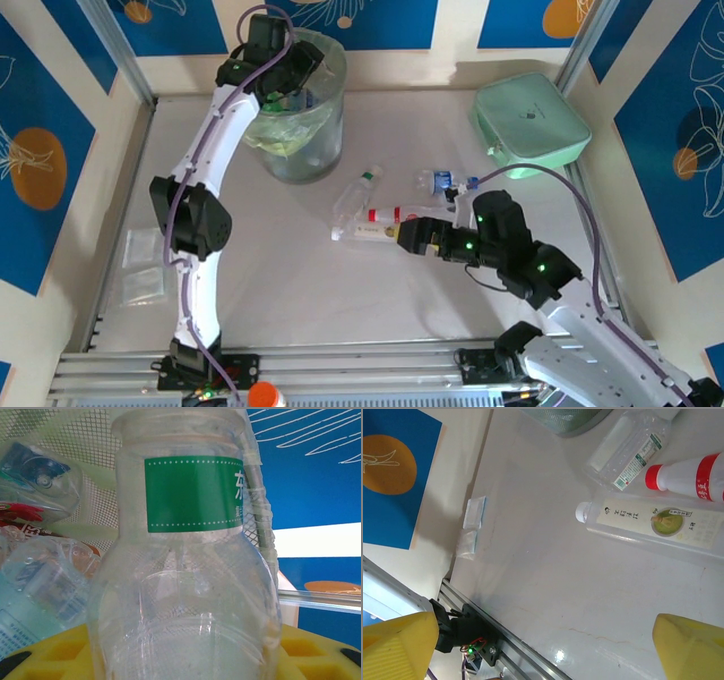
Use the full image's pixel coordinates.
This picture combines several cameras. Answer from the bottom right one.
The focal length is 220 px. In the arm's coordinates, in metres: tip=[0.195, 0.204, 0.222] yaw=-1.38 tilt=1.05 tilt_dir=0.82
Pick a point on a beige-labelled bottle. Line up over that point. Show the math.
Beige-labelled bottle: pixel (645, 522)
Where the gripper would land: (686, 619)
Gap right in the image: about -0.007 m
Gap up in the image: about 0.095 m
Image right, in the arm's axes = (cos(yaw), sin(yaw)) = (cos(-1.38), sin(-1.38)) = (0.190, -0.982)
Image up, in the arm's axes = (-sin(yaw), cos(yaw)) = (0.982, 0.190)
Move = gap right * image right + gap up * image up = -0.007 * (0.190, -0.982) + 0.095 * (0.982, 0.190) = (0.092, 0.025) m
Target = tip + move = (0.195, 0.204) + (0.092, 0.025) = (0.287, 0.229) m
Length of the move = sqrt(0.092^2 + 0.025^2) = 0.095 m
Lined up to begin with (within 0.02 m)? 0.095 >= 0.02, so no
